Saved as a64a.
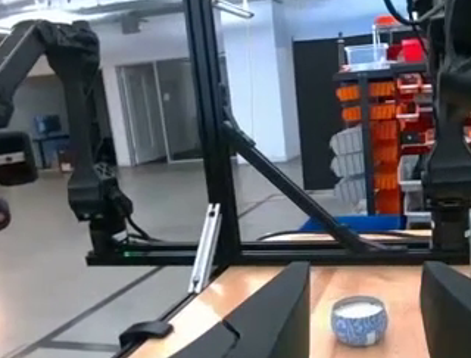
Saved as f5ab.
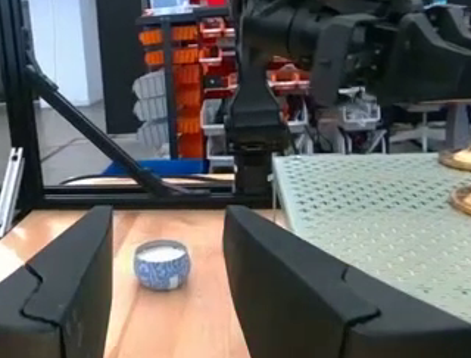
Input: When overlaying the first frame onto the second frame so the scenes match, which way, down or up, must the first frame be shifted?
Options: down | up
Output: up
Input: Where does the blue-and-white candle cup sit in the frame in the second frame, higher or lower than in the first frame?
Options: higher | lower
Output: higher
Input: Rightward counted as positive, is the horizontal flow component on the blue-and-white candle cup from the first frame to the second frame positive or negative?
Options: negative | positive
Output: negative
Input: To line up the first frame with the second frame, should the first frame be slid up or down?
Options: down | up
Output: up
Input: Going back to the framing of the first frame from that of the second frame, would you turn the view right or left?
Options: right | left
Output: left
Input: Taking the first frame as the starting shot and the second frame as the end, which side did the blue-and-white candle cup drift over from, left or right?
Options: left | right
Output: right
